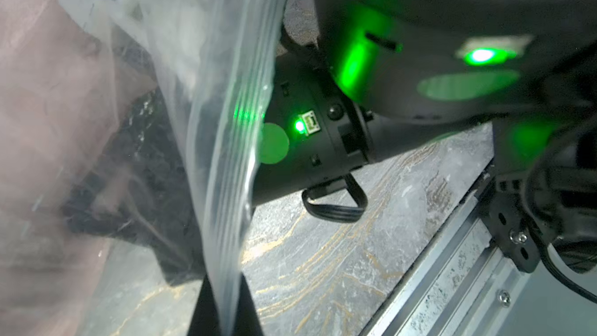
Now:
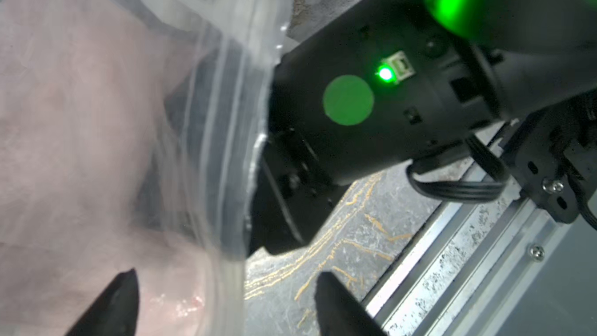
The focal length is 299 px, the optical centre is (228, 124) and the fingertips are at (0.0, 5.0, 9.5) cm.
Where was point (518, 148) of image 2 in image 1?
[490, 200]
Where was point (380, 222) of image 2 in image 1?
[376, 259]
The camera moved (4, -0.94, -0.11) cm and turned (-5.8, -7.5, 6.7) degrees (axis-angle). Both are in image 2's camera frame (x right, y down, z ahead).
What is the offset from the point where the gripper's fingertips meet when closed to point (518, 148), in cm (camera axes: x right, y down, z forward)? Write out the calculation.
In image 1: (490, 200)
Lens distortion: small
With the camera's turn undone = (490, 200) rotated by (5.8, 7.5, -6.7) degrees = (570, 140)
Disparity in x = 570 - 518 = 52 px
Pixels from centre = 570 - 228 = 342 px
Depth = (focal length * move right - pixels from centre * move ahead) / disparity = (299 * 4 - 342 * (-0.11)) / 52 = (1196 - (-37.62)) / 52 = 1233.62 / 52 = 23.7 cm
Right of the camera = (x - centre x) * depth / focal length = (518 - 228) * 23.7 / 299 = 23.0 cm
Down from the camera = (y - centre y) * depth / focal length = (148 - 124) * 23.7 / 299 = 1.9 cm
From the fingertips = (right, down, depth) - fingertips = (23.0, 1.9, 23.7) - (0.0, 5.0, 9.5) = (23.0, -3.1, 14.2) cm
Between the fingers? no
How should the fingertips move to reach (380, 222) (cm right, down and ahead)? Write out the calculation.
In image 1: (376, 259)
Lens distortion: small
With the camera's turn undone = (376, 259) rotated by (5.8, 7.5, -6.7) degrees = (435, 212)
Disparity in x = 435 - 380 = 55 px
Pixels from centre = 435 - 228 = 207 px
Depth = (focal length * move right - pixels from centre * move ahead) / disparity = (299 * 4 - 207 * (-0.11)) / 55 = (1196 - (-22.77)) / 55 = 1218.77 / 55 = 22.2 cm
Right of the camera: about 11.3 cm
Down from the camera: about 6.9 cm
From the fingertips = (right, down, depth) - fingertips = (11.3, 6.9, 22.2) - (0.0, 5.0, 9.5) = (11.3, 1.9, 12.7) cm
Between the fingers? no
